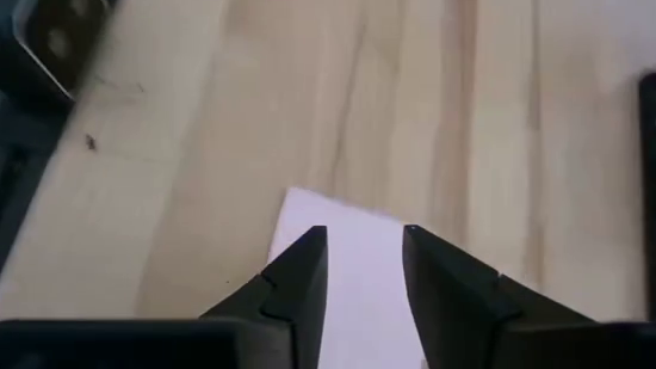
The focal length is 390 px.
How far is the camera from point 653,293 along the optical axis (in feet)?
0.73

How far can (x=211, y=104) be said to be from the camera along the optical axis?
171 mm

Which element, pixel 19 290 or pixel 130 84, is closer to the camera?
pixel 19 290

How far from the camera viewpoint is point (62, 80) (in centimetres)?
13.5

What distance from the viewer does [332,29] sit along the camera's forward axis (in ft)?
0.65

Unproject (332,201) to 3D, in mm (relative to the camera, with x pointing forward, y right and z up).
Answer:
(177, 2, -8)

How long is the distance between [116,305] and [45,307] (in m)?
0.02

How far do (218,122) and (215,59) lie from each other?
3.1 centimetres

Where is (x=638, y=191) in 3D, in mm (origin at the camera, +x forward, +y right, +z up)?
(240, 194, -4)

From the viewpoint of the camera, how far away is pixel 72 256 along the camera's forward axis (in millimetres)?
142

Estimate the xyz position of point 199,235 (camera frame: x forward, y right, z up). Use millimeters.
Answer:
(157, -52, -21)

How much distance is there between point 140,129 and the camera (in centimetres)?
15.9

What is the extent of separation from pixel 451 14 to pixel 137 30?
172 millimetres

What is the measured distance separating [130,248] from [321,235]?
0.299ft

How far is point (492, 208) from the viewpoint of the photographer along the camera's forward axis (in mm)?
203

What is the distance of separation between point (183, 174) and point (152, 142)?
1.9 cm

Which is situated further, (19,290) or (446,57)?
(446,57)

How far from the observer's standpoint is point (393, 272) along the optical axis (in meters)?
0.18

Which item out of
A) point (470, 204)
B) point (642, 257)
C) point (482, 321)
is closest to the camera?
point (482, 321)

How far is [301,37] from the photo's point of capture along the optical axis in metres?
0.19

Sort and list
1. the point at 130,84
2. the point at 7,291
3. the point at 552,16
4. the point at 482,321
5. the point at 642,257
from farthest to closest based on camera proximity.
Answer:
1. the point at 552,16
2. the point at 642,257
3. the point at 130,84
4. the point at 7,291
5. the point at 482,321

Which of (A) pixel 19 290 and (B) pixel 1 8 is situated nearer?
(B) pixel 1 8

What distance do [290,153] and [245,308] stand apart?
12.0 cm
